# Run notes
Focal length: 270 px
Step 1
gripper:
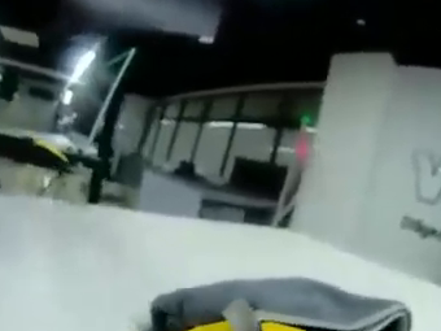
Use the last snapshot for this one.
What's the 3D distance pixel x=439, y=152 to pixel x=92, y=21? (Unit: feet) 9.0 ft.
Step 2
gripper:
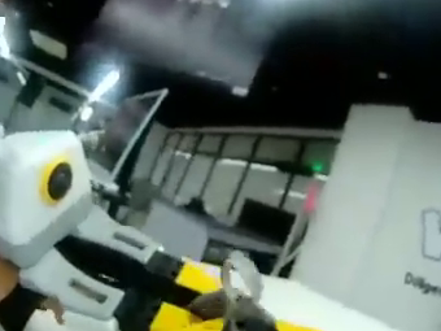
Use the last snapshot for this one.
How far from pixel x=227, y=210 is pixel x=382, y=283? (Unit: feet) 9.9 ft.
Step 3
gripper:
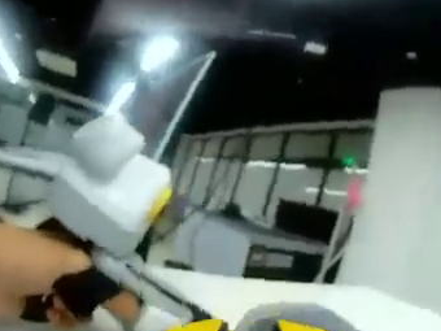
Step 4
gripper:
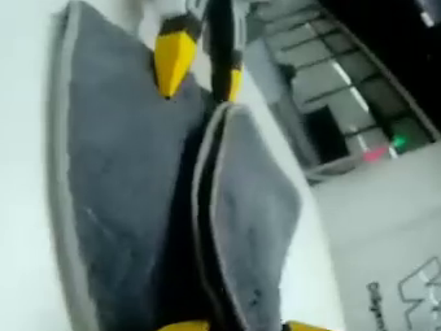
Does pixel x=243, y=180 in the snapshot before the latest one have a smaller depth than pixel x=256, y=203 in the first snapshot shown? No.
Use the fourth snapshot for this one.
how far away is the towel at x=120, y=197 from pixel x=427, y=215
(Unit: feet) 9.1 ft.
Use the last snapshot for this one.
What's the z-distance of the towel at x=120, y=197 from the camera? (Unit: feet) 0.4 ft.
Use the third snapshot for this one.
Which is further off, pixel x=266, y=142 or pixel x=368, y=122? Pixel x=266, y=142.
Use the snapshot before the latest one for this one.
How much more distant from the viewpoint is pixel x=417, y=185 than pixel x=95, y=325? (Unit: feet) 5.9 ft.
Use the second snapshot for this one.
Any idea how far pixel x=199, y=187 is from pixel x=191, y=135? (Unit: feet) 4.9 ft.
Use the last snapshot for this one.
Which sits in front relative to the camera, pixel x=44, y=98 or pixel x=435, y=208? Pixel x=44, y=98.
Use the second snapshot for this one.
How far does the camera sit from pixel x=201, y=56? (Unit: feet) 2.1 ft.
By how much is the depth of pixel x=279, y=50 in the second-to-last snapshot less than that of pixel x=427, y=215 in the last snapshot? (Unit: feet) 5.2 ft.
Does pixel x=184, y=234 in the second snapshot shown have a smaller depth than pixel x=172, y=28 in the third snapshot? No.
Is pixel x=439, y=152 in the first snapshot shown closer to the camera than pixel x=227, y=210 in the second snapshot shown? Yes.
